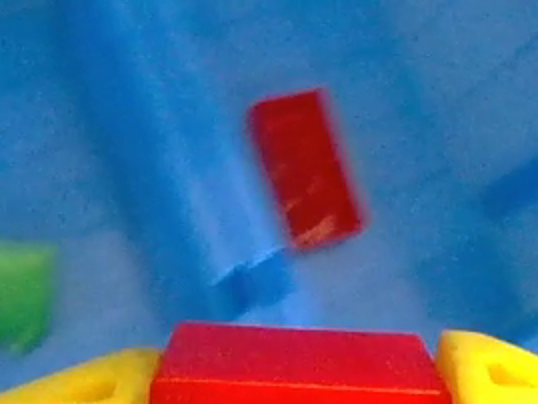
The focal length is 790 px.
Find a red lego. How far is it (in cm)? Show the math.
Pixel: (303, 171)
Edges: (282, 96), (330, 245)
Apparent size = √((330 - 282)² + (245 - 96)²) = 157 px
Actual size ≈ 6.5 cm
Distance = focal length · actual size / apparent size = 790 · 6.5 / 157 = 32.7 cm
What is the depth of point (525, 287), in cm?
34.6
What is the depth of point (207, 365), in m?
0.08
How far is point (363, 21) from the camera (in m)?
0.39
